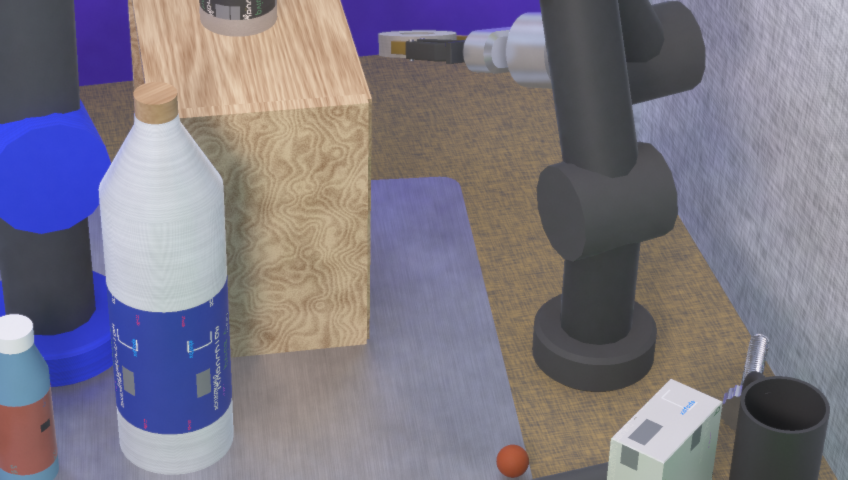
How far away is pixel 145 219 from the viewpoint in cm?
142.8

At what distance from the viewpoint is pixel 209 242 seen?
146.0 cm

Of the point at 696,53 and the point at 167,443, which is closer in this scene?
the point at 167,443

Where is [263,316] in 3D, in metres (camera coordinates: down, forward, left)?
(0.062, 1.661, 0.129)

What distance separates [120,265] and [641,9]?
46.2 cm

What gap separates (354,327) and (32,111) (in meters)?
0.329

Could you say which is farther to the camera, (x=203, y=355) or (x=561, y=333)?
(x=561, y=333)

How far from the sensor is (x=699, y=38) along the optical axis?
5.520 ft

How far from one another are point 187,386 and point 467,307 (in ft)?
1.023

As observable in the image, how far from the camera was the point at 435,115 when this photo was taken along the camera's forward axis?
78.37 inches

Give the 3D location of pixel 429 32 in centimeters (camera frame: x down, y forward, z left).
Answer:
(-18.7, 186.4, -0.5)

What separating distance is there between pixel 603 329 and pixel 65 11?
48.9cm

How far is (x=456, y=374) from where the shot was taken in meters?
1.668

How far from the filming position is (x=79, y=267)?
162.2 centimetres

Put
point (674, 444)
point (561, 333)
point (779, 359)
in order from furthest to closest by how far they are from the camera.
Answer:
point (779, 359)
point (561, 333)
point (674, 444)

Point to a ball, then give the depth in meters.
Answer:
(512, 461), 1.553 meters

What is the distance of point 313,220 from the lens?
1616 mm

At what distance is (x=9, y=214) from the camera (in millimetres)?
1544
